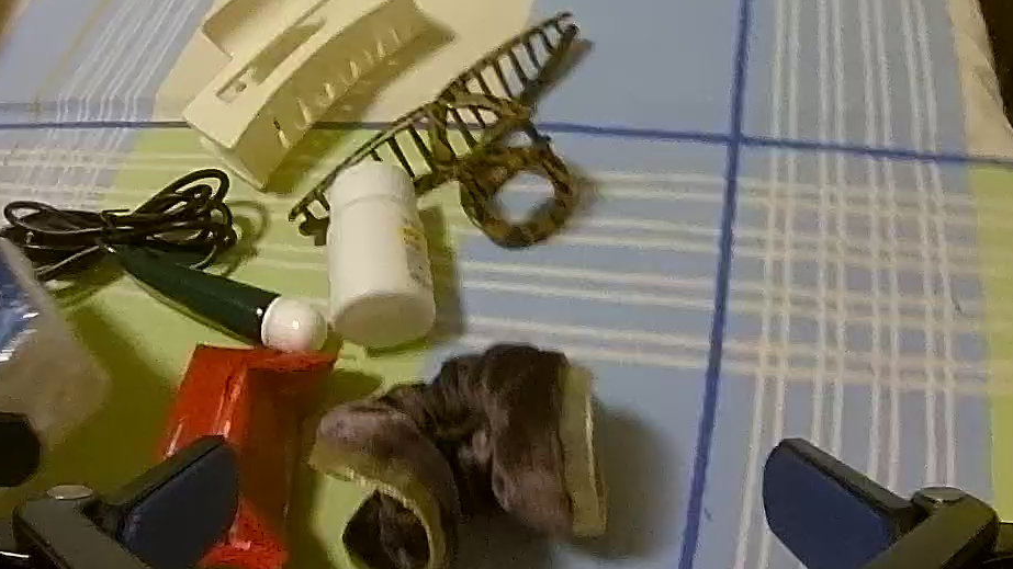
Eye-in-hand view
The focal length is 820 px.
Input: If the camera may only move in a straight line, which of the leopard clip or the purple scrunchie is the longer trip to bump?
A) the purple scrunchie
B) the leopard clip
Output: B) the leopard clip
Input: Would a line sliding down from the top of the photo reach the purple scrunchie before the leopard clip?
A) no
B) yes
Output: A) no
